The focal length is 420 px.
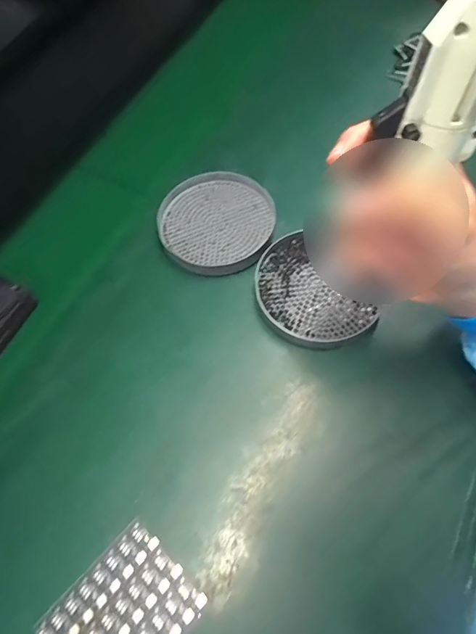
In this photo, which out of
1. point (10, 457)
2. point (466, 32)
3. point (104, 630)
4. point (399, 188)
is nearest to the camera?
point (466, 32)

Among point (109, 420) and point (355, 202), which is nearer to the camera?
point (355, 202)

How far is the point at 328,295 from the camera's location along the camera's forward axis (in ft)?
1.247

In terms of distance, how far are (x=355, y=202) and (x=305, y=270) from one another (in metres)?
0.152

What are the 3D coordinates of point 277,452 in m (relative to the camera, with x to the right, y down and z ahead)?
(0.031, 0.107, 0.332)

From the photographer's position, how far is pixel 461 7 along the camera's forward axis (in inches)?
6.94

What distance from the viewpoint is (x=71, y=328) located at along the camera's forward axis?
404 millimetres

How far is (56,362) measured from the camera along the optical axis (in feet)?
1.300

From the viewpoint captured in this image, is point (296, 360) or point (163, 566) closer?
point (163, 566)

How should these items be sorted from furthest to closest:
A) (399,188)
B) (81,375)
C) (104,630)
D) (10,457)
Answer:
(81,375) → (10,457) → (104,630) → (399,188)

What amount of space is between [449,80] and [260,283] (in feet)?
0.739

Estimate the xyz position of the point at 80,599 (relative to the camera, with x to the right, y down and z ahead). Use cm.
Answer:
(-11.2, 20.1, 29.9)

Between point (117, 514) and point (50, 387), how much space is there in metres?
0.129

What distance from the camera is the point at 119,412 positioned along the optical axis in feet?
1.287

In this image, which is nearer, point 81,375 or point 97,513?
point 97,513

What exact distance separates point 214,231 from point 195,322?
9.4cm

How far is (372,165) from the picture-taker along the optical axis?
22.7 cm

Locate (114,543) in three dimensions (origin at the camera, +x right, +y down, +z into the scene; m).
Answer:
(-0.092, 0.169, 0.313)

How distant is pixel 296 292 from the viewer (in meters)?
0.385

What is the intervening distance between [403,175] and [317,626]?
0.343m

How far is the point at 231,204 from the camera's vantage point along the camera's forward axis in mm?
435

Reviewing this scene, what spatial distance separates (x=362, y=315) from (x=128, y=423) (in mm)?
235

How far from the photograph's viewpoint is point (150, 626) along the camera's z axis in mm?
290
